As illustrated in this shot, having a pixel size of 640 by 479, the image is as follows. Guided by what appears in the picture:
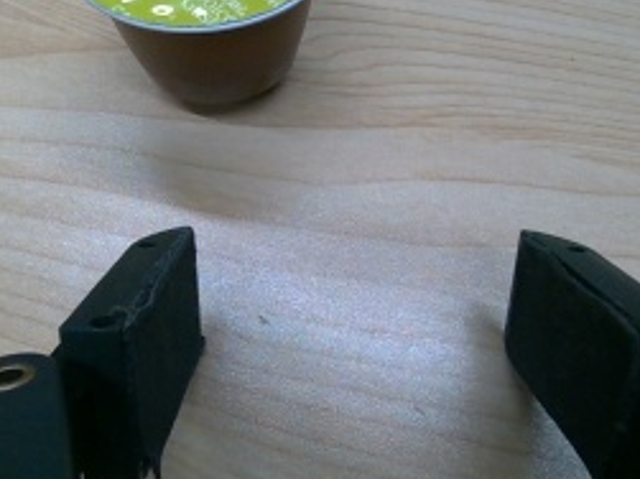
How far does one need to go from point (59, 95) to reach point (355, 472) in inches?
4.40

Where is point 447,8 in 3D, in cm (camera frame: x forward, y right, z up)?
(15.5, 3.5, 6.4)

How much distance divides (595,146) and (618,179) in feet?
0.033

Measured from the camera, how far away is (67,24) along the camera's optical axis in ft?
0.491

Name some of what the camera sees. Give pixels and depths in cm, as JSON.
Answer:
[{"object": "capsule", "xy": [205, 11], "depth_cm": 10.0}]

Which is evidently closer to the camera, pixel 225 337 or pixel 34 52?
pixel 225 337

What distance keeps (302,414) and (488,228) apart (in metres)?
0.056

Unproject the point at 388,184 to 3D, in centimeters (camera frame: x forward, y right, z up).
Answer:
(12.5, 1.5, 1.2)

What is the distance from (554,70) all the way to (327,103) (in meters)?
0.060

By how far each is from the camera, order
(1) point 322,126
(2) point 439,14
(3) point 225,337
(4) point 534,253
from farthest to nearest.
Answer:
1. (2) point 439,14
2. (1) point 322,126
3. (3) point 225,337
4. (4) point 534,253

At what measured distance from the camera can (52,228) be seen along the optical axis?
118 mm

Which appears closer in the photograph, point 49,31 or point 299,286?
point 299,286

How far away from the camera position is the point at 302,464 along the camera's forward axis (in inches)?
3.74

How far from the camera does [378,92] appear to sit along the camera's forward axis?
139 mm

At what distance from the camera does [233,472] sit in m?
0.094

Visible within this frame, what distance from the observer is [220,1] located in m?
0.101

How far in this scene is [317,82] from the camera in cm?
14.0

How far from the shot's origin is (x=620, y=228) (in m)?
0.121
